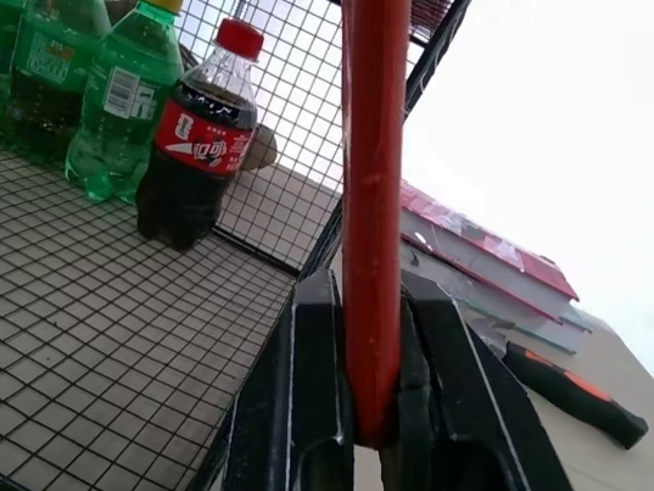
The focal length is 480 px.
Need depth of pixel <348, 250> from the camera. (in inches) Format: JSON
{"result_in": 2.4}
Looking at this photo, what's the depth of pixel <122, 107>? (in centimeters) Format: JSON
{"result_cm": 31.0}
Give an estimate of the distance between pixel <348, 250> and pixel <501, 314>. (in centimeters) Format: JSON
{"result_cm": 49.4}
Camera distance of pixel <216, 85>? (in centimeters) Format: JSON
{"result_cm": 29.5}
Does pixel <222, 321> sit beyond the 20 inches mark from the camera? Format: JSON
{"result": false}
